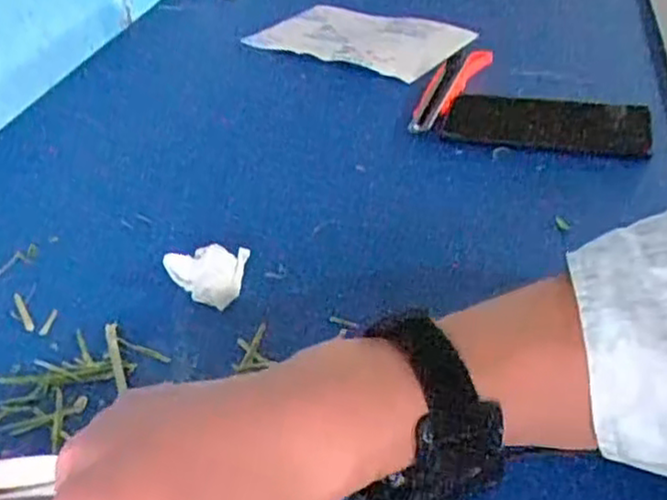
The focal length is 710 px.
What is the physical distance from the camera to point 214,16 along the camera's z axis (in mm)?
998

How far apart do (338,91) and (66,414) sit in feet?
1.590

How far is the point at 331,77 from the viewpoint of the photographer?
779 mm

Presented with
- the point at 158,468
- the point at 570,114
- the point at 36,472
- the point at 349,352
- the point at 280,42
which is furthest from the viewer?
the point at 280,42

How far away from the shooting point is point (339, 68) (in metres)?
0.767

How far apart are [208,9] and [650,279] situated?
33.30 inches

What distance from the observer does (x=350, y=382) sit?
0.886ft

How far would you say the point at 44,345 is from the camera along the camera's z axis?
440mm

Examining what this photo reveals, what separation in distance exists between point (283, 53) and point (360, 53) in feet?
0.369

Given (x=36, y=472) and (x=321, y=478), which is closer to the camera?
(x=321, y=478)

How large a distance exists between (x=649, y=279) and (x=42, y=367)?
33.4 centimetres

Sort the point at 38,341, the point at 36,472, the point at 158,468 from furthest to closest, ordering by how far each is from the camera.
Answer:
1. the point at 38,341
2. the point at 36,472
3. the point at 158,468

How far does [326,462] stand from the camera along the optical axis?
25.0 centimetres

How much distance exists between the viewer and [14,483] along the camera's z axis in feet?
1.048

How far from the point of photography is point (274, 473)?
0.243m

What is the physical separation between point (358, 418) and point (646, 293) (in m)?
0.137

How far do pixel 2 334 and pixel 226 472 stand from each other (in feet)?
0.904

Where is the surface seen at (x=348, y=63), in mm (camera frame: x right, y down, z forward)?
(15, -199, 759)

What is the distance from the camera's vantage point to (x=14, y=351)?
0.438m

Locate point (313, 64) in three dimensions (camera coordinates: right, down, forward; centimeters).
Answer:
(-2.3, -21.0, 80.3)

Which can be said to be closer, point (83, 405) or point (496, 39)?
point (83, 405)

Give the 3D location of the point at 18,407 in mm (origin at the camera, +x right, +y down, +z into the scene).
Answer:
(-179, 90, 399)
